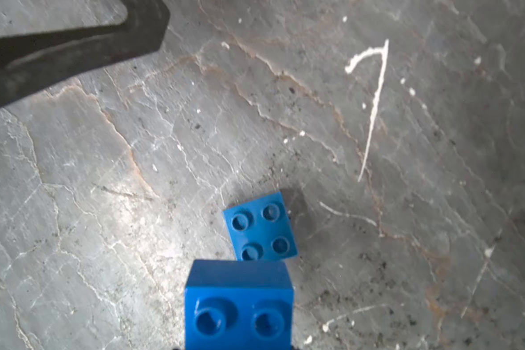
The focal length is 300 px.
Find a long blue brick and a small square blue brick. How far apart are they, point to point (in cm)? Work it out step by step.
Long blue brick: at (238, 317), depth ≈ 8.9 cm
Small square blue brick: at (260, 226), depth ≈ 15.0 cm
Gap across the image ≈ 2.1 cm
Depth gap = 15.0 - 8.9 = 6.1 cm
Straight-line distance = sqrt(gap across the image^2 + depth gap^2) = sqrt(2.1^2 + 6.1^2) = 6.5 cm
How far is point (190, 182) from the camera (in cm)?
17.2
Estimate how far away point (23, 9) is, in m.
0.176
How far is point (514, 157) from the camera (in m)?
0.154
